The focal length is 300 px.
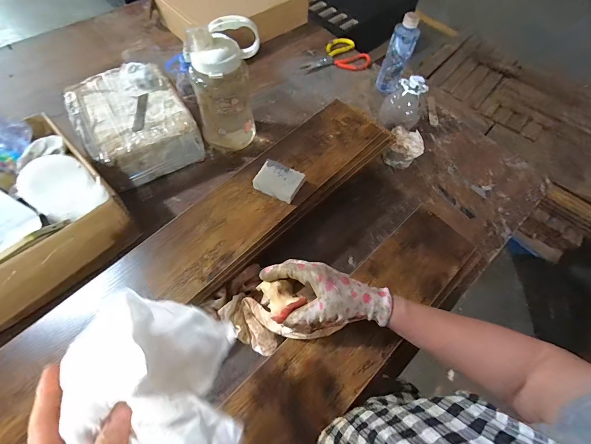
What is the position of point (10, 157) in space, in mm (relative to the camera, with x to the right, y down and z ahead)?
(-454, -103, 473)

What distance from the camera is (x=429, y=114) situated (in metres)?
0.774

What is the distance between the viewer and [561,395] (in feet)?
0.924

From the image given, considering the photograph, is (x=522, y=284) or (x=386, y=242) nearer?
(x=386, y=242)

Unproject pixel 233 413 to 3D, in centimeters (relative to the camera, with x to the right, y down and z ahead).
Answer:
(-8.0, 24.6, 38.3)

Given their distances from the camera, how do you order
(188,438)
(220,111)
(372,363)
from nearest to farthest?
1. (188,438)
2. (372,363)
3. (220,111)

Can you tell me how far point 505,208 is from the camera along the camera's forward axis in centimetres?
61.8

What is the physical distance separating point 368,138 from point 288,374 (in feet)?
1.365

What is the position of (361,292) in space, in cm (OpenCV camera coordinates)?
(8.4, 9.0, 38.2)

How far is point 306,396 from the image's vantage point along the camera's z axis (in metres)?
0.401

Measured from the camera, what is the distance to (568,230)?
3.783 feet

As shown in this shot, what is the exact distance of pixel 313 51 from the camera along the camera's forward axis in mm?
842

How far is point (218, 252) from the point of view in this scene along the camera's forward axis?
0.445m

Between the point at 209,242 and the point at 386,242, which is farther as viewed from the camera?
the point at 386,242

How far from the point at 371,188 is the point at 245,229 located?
0.305 m

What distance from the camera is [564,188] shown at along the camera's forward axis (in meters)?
1.167

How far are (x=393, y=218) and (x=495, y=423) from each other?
0.421 meters

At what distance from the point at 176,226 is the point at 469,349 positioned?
1.379ft

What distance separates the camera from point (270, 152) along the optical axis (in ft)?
1.700

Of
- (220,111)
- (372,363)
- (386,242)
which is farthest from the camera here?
(220,111)

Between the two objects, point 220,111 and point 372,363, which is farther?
point 220,111

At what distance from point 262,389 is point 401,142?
54.9 cm

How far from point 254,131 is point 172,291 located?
41.1 cm
